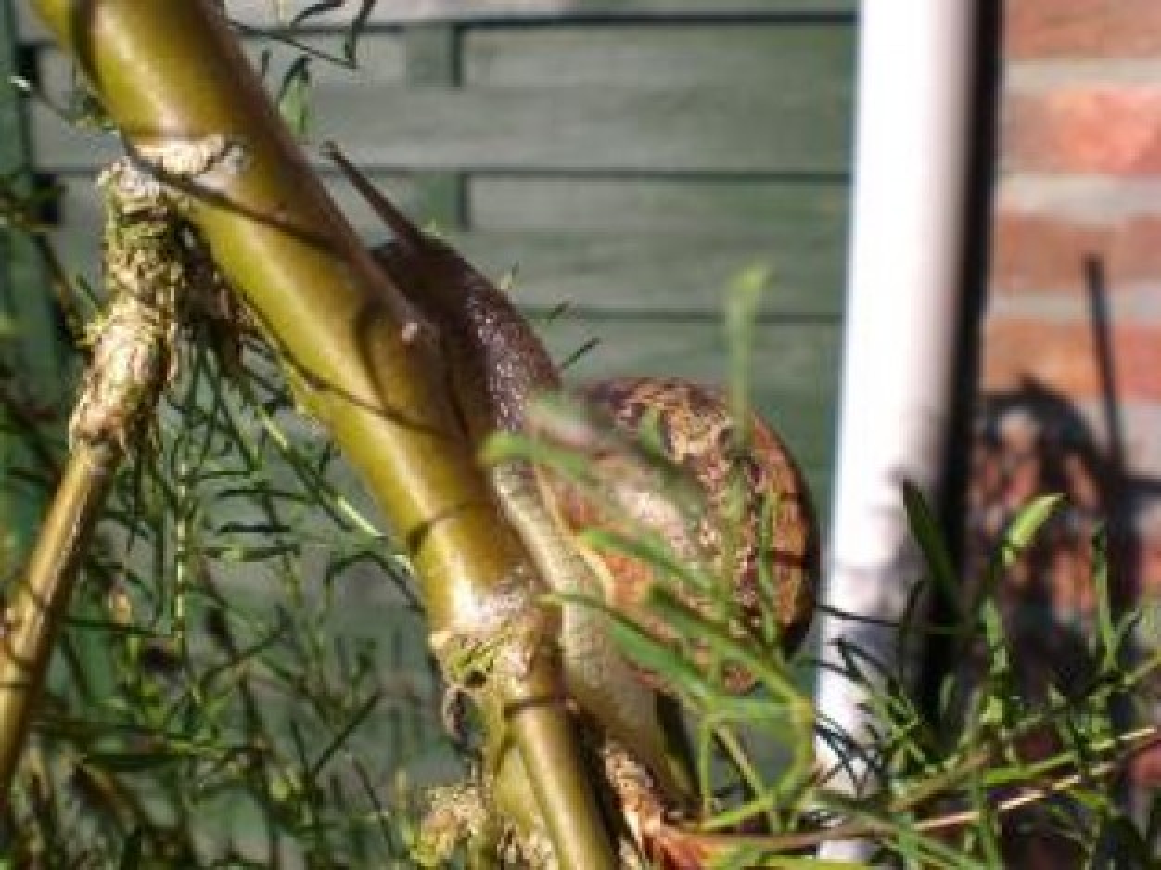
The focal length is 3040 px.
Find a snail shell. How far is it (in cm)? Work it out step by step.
Position in the image: (714, 514)
Edges: (585, 388), (807, 626)
Size in the image = sqrt((807 - 585)^2 + (626 - 388)^2) = 325 px
Physical size: about 3.0 cm
Distance from the camera = focal length * physical size / size in the image = 3040 * 3.0 / 325 = 28.1 cm
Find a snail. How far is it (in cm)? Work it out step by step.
Position in the image: (566, 509)
Edges: (332, 147), (750, 681)
Size in the image = sqrt((750 - 332)^2 + (681 - 147)^2) = 678 px
Physical size: about 6.3 cm
Distance from the camera = focal length * physical size / size in the image = 3040 * 6.3 / 678 = 28.2 cm
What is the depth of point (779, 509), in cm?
28.7
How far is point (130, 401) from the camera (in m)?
0.278
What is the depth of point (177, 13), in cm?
25.9
